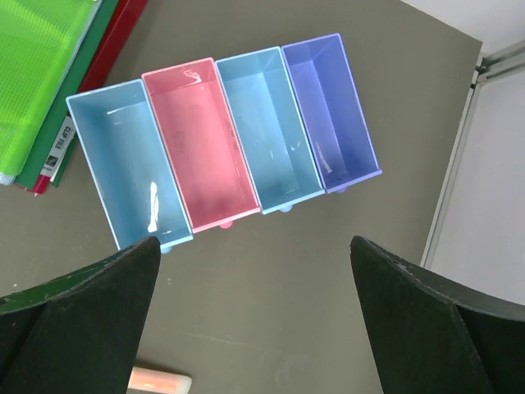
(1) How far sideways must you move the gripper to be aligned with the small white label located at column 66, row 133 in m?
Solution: From here, 0.215 metres to the left.
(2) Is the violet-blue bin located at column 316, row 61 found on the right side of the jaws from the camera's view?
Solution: Yep.
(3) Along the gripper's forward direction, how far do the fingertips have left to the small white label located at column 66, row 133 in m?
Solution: The small white label located at column 66, row 133 is 0.207 metres ahead.
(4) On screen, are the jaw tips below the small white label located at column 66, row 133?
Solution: Yep.
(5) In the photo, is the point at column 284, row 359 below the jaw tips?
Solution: Yep.
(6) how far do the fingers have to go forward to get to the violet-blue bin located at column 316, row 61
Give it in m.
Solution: Around 0.326 metres forward.
